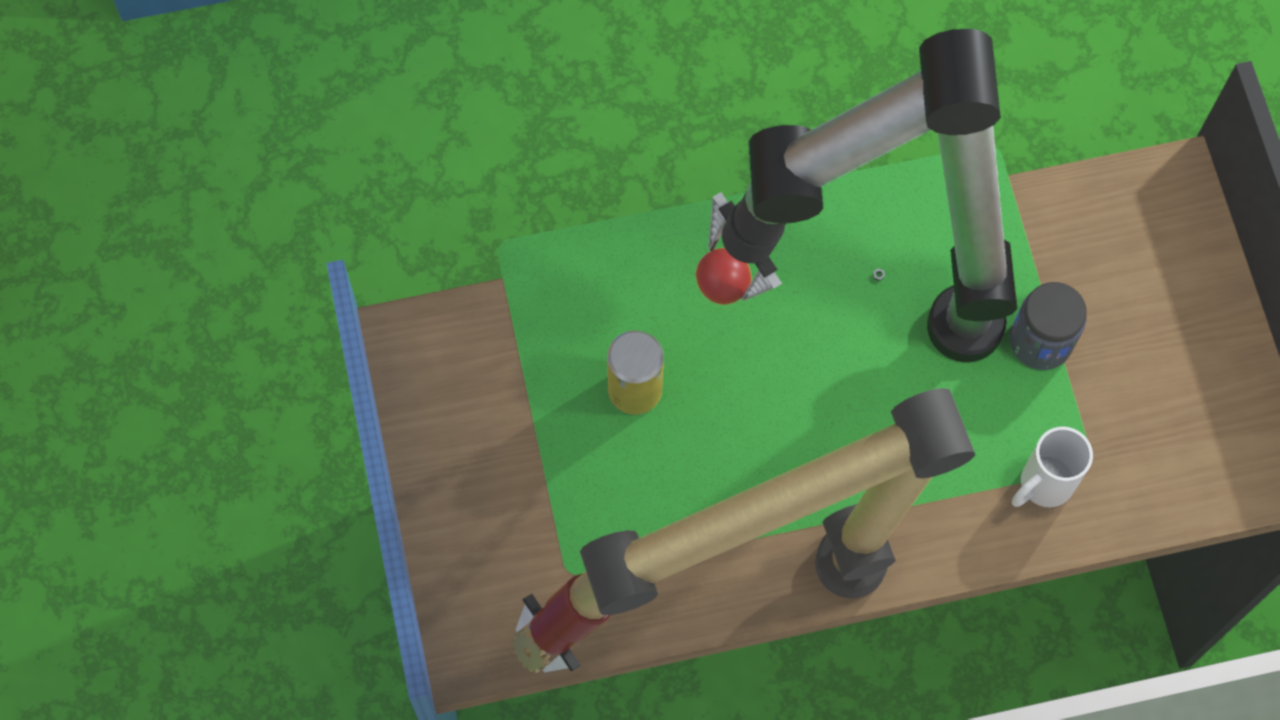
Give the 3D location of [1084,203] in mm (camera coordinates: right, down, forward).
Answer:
(561, -198, 2856)

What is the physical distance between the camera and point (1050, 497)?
2680 millimetres

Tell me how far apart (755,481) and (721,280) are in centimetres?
28.8

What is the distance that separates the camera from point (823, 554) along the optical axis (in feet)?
8.722

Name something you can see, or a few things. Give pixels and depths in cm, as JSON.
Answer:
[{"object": "can", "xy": [635, 372], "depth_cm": 264.2}, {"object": "jar", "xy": [1048, 326], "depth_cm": 268.2}]

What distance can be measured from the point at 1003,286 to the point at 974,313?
52 mm

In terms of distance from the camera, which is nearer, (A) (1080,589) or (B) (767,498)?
(B) (767,498)

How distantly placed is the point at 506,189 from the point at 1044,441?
1.345 m

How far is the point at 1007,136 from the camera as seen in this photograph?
3788mm

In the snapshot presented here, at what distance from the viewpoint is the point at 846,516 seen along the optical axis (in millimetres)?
2573

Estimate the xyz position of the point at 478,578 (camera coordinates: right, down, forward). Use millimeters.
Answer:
(-191, 259, 2681)

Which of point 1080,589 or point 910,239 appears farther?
point 1080,589

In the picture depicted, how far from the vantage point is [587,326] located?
109.94 inches

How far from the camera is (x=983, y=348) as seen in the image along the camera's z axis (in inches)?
108.23

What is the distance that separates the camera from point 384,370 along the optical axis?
277.1 centimetres

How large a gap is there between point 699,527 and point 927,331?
581 millimetres

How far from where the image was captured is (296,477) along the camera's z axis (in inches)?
140.63

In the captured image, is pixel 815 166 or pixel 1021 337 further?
pixel 1021 337
